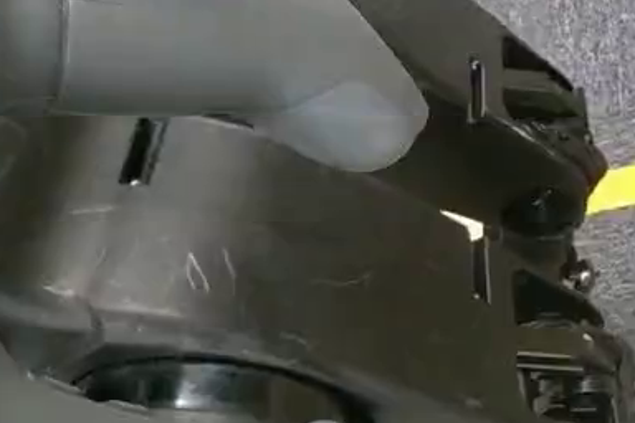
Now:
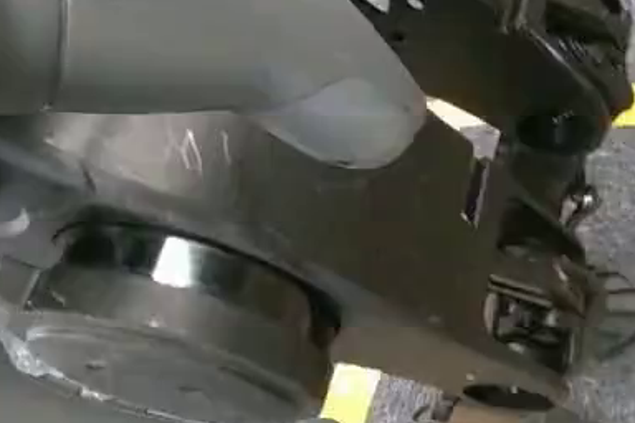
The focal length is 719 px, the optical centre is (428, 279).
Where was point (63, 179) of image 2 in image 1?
[70, 325]
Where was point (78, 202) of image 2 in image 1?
[88, 348]
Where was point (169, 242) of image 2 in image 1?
[186, 369]
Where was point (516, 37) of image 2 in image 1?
[484, 125]
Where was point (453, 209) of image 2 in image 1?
[464, 290]
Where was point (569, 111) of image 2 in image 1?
[548, 190]
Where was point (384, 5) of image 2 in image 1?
hidden
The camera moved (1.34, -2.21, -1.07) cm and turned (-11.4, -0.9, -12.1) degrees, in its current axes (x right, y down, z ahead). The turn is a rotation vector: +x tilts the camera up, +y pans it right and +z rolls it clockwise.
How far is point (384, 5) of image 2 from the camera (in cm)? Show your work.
In image 1: hidden, so can't triangulate
Estimated depth ≈ 34.8 cm
